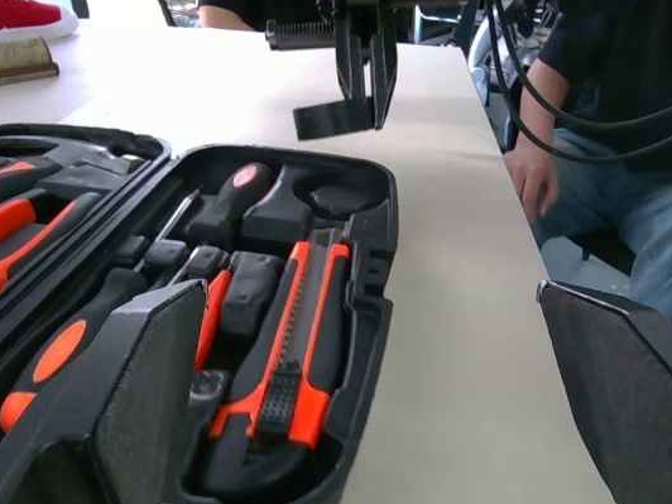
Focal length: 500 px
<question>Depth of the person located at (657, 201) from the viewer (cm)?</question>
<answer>83.0 centimetres</answer>
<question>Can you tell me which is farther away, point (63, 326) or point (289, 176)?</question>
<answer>Point (289, 176)</answer>
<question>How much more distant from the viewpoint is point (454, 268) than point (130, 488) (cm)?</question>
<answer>21.8 centimetres</answer>
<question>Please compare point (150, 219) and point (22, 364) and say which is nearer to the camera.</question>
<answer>Point (22, 364)</answer>
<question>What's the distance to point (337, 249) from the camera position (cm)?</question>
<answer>25.3 centimetres</answer>
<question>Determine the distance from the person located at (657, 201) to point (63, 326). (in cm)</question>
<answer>91.4 centimetres</answer>
